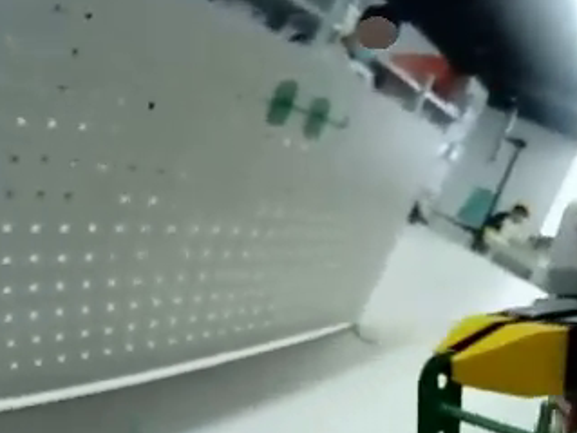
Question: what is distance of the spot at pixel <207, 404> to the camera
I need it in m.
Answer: The camera is 0.385 m from the spot at pixel <207, 404>.

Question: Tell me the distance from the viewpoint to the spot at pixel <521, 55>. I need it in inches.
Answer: Roughly 131.5 in from the viewpoint.

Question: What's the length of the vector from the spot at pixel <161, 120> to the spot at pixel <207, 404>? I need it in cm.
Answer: Approximately 29.2 cm.

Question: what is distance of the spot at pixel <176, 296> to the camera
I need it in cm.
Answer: It's 38.2 cm away.

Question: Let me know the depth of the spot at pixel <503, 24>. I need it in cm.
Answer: Maybe 298.5 cm.

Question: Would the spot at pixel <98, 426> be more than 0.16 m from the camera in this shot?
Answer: yes

